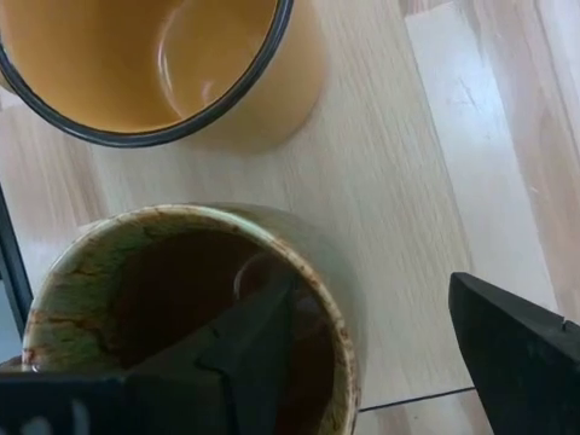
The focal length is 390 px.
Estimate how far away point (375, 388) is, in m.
0.213
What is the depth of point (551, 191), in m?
0.241
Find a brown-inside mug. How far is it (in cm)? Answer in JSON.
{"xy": [135, 71], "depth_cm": 20.0}
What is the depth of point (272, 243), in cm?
9.7
